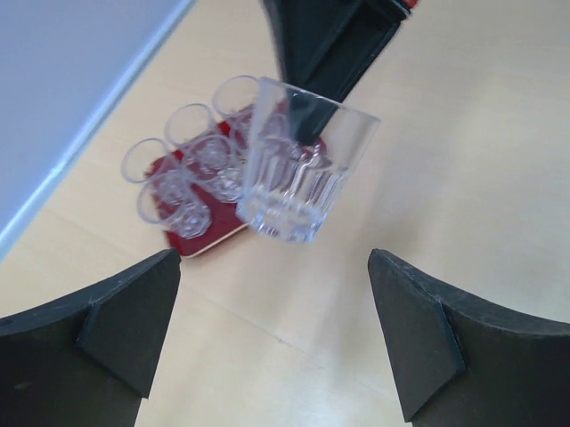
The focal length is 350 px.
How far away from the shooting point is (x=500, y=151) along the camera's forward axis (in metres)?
0.384

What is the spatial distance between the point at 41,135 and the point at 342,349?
55.5 centimetres

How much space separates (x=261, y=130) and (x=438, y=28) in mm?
431

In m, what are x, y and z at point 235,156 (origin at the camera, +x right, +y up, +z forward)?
(-0.070, 0.085, 0.472)

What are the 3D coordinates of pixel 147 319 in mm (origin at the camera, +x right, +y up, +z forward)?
(-48, -34, 118)

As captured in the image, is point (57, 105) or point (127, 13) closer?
point (57, 105)

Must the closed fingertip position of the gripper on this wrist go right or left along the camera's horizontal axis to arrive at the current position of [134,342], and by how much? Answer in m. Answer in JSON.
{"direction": "left", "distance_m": 0.042}

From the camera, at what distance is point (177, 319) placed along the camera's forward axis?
403 millimetres

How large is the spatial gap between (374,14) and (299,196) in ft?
0.341

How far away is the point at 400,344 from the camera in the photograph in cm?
11.3

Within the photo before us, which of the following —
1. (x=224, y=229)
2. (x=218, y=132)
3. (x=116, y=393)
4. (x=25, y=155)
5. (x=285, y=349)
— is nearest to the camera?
(x=116, y=393)

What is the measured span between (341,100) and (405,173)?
228 millimetres

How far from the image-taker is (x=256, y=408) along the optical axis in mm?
342

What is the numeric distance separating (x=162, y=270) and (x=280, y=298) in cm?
26.2

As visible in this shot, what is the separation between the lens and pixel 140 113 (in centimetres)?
57.1

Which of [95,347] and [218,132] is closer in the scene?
[95,347]

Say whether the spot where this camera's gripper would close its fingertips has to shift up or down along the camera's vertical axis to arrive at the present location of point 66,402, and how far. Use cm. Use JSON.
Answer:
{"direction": "down", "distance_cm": 2.4}

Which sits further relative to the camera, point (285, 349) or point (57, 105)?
point (57, 105)

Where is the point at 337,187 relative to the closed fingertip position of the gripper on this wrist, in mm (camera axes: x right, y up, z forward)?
(33, 33, 40)

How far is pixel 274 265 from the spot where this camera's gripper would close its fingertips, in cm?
25.3

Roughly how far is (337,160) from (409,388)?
112 mm

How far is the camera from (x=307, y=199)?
0.615 feet

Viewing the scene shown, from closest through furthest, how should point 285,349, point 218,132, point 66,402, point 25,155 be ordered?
point 66,402, point 285,349, point 218,132, point 25,155

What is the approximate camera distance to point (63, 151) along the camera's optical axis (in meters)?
0.584

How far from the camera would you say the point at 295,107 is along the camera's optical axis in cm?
17.2

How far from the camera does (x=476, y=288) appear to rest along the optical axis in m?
0.335

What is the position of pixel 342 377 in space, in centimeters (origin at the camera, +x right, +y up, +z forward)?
(5.3, -15.3, 33.4)
